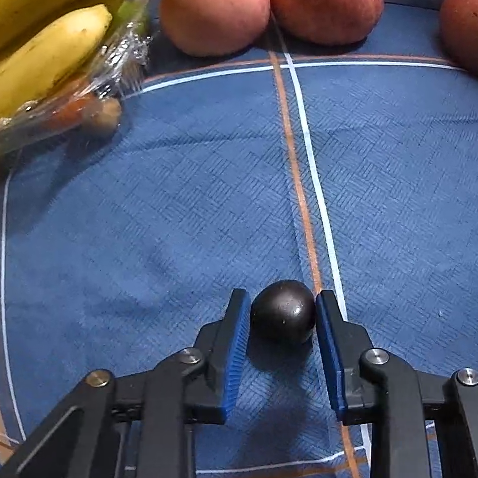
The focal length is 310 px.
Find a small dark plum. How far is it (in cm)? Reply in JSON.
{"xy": [283, 310], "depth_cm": 11.8}
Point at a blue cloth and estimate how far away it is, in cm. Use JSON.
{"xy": [392, 179], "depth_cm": 16.0}
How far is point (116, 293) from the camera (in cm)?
13.5
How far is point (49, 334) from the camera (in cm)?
12.5
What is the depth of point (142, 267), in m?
0.140
